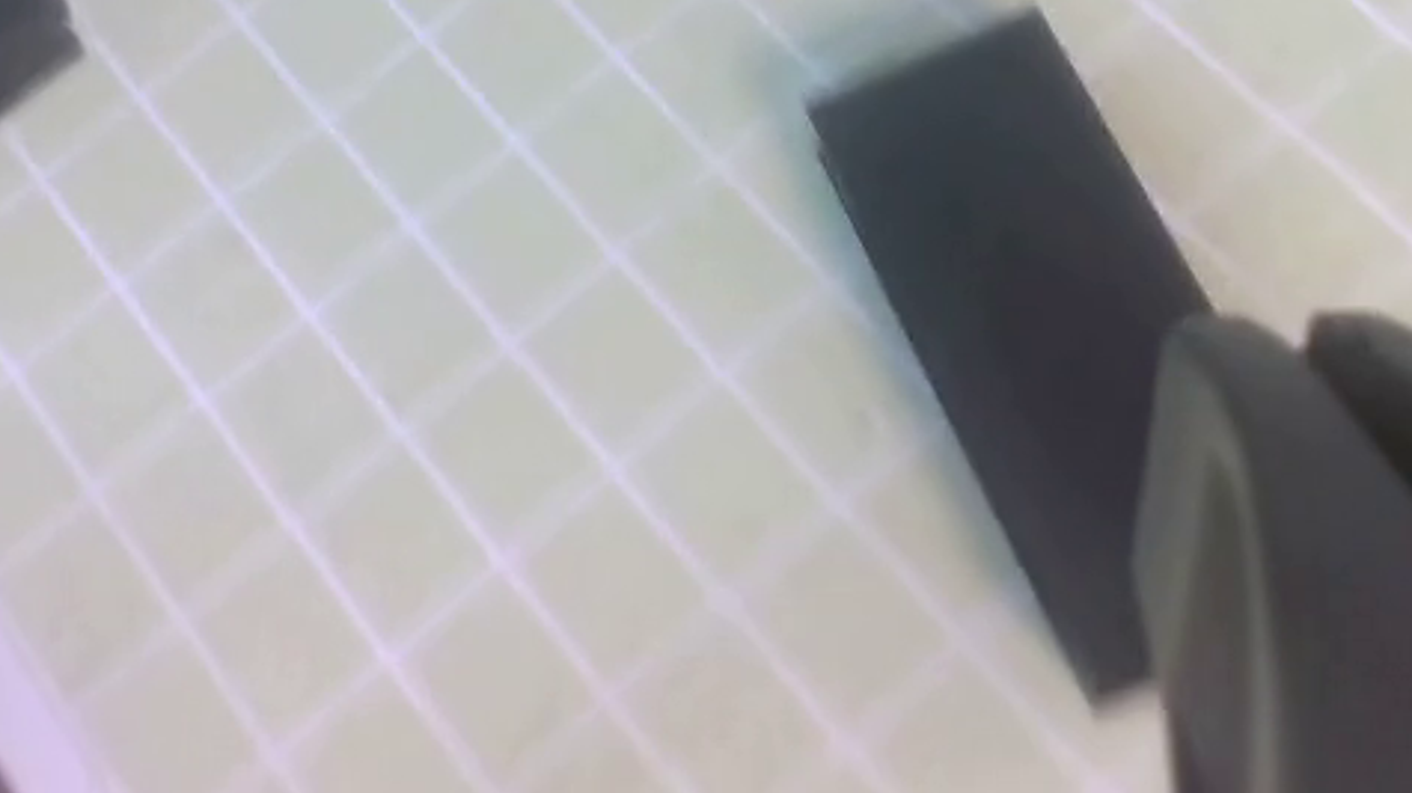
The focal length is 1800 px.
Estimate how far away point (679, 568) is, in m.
0.492
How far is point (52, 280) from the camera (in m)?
0.569
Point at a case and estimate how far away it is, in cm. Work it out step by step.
Location: (988, 242)
Endpoints: (934, 394), (1186, 268)
Apparent size = sqrt((1186 - 934)**2 + (394 - 268)**2) = 282 px
Real size ~ 7.0 cm
Depth = focal length * real size / apparent size = 1800 * 7.0 / 282 = 44.7 cm
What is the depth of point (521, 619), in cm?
49.7
